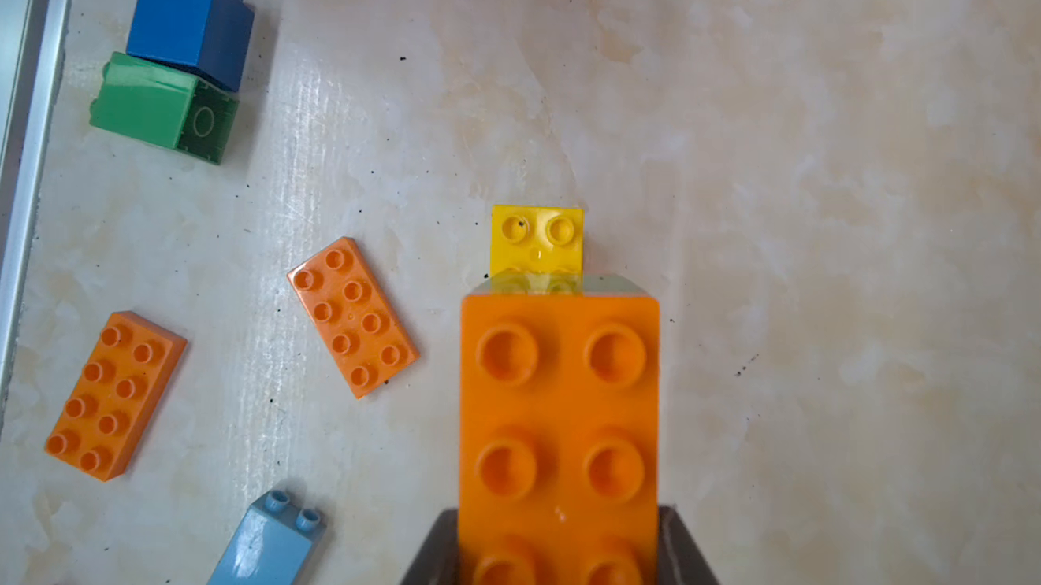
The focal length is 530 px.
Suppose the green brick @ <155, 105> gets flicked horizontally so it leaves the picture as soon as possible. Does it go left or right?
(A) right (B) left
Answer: B
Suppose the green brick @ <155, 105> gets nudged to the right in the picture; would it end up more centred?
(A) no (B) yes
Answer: B
